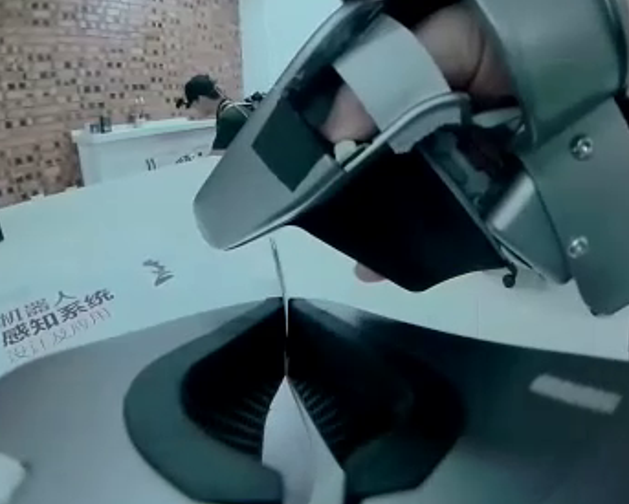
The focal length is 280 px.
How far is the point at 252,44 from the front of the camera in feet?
7.47

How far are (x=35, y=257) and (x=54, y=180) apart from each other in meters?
1.92

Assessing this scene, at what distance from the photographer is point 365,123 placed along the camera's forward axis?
0.10 meters

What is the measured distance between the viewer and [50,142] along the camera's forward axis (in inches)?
48.96

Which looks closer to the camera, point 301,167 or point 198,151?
point 301,167

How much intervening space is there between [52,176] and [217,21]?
83.29 inches

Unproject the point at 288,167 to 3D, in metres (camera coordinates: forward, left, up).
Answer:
(0.102, 0.010, 0.032)

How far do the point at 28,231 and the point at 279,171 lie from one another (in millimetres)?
369

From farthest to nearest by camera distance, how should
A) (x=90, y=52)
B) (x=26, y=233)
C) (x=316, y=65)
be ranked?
(x=90, y=52) > (x=26, y=233) > (x=316, y=65)

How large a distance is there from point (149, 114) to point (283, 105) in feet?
7.86

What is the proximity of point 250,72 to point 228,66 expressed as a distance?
25.6 cm

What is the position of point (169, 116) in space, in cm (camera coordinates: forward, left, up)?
(197.0, 125.7, 112.3)

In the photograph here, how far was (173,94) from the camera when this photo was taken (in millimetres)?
1911

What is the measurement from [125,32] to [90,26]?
0.938 feet

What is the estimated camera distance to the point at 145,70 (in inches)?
63.54

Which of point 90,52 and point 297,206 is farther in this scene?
point 90,52

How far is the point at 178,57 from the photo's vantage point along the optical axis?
180.5 cm

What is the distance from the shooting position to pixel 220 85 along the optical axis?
231.3 cm

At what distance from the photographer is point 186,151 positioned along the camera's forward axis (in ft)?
5.76

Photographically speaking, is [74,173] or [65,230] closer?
[65,230]

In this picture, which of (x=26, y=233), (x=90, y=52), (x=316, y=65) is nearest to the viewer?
(x=316, y=65)

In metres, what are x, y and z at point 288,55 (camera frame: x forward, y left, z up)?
(2.193, 0.214, 1.870)

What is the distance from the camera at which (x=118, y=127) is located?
160.0 centimetres
